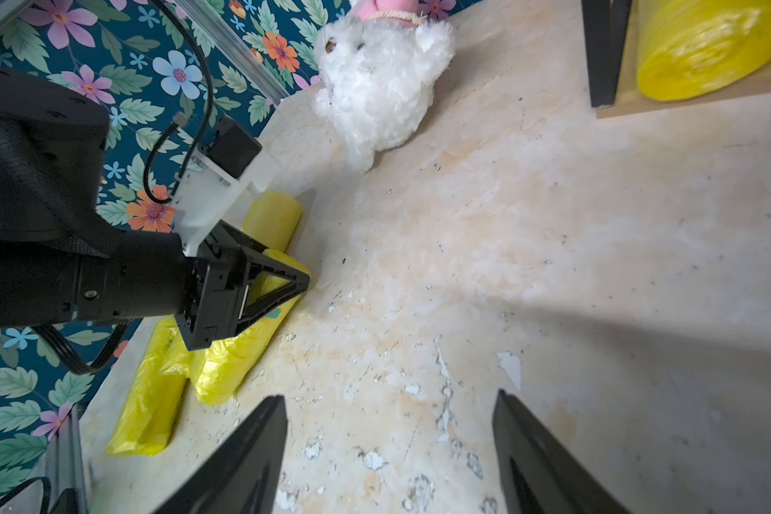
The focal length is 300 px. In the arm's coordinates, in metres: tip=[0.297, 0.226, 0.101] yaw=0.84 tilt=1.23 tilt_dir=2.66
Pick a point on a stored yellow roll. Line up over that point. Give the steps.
Stored yellow roll: at (714, 30)
Going straight down, the gripper lands at: (491, 449)
Gap right in the image ≈ 0.156 m
Gap up in the image ≈ 0.142 m
Image right, in the arm's axes = (cos(yaw), sin(yaw)) = (cos(0.84), sin(0.84)) = (0.667, 0.745)
Image up, in the arm's axes = (-sin(yaw), cos(yaw)) = (-0.745, 0.667)
Move = gap right × image right + gap up × image up = 0.156 × (0.667, 0.745) + 0.142 × (-0.745, 0.667) = (-0.002, 0.211) m
Goal = tip + move = (0.297, 0.226) + (-0.002, 0.211) = (0.295, 0.437) m
Length of the move = √((-0.002)² + 0.211²) = 0.211 m
Lined up before the move (within 0.02 m)? 0.211 ≥ 0.02, so no
